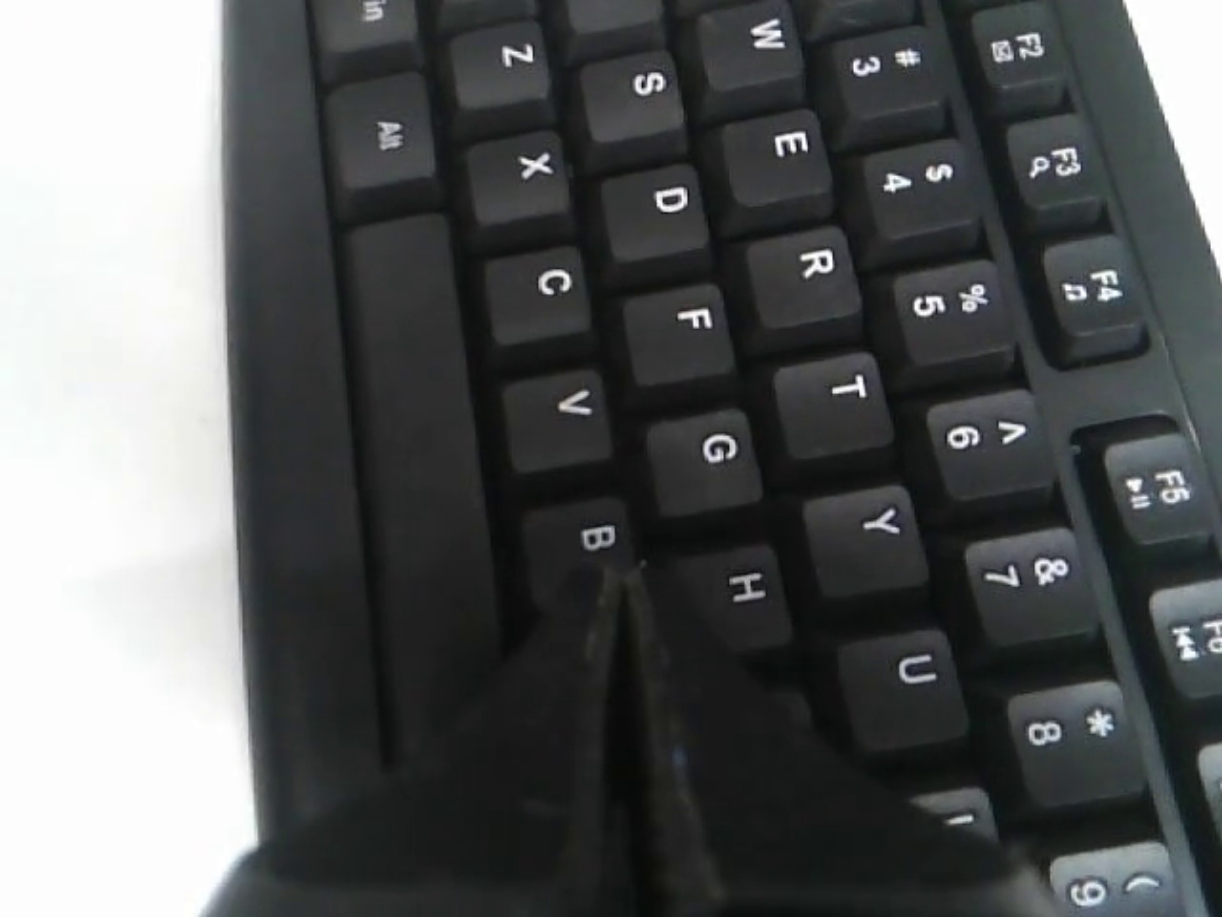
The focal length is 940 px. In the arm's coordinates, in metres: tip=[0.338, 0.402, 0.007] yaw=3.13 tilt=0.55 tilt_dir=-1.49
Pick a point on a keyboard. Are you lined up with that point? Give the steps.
Keyboard: at (764, 289)
Going straight down, the gripper lands at: (623, 681)
Gap right in the picture ≈ 0.019 m
Gap up in the picture ≈ 0.054 m
Picture right, in the arm's axes = (cos(yaw), sin(yaw)) = (cos(3.13), sin(3.13)) = (-1.000, 0.012)
Picture up, in the arm's axes = (-sin(yaw), cos(yaw)) = (-0.012, -1.000)
Move = gap right * picture right + gap up * picture up = 0.019 * (-1.000, 0.012) + 0.054 * (-0.012, -1.000) = (-0.020, -0.054) m
Goal = tip + move = (0.338, 0.402) + (-0.020, -0.054) = (0.318, 0.348) m
Distance to move = sqrt((-0.020)^2 + (-0.054)^2) = 0.058 m
Lined up (within 0.02 m)? 0.058 >= 0.02, so no
